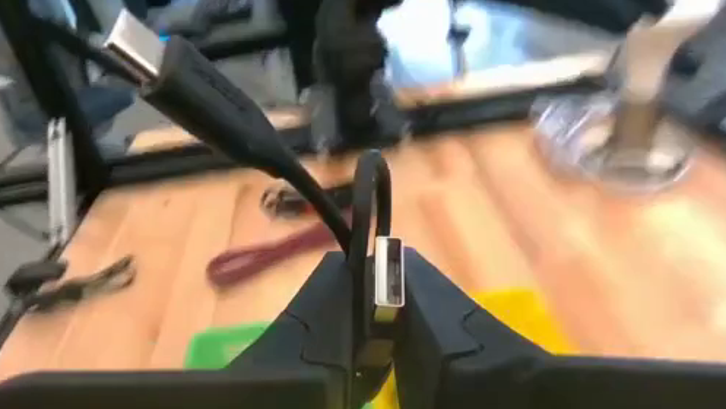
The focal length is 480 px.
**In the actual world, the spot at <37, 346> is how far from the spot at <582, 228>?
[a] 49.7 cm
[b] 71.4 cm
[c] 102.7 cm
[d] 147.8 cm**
a

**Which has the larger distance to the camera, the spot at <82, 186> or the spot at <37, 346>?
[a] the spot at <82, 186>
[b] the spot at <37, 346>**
a

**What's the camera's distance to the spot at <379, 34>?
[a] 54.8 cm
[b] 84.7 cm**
a

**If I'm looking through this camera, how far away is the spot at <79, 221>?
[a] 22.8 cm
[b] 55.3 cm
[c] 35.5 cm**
b

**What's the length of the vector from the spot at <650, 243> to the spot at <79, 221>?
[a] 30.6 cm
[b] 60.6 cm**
b

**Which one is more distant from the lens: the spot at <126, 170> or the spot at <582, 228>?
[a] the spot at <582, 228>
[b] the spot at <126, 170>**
b

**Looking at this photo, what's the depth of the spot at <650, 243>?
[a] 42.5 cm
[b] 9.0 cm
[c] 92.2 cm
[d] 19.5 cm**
a

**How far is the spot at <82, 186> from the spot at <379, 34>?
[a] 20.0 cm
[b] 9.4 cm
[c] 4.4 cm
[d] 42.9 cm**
d

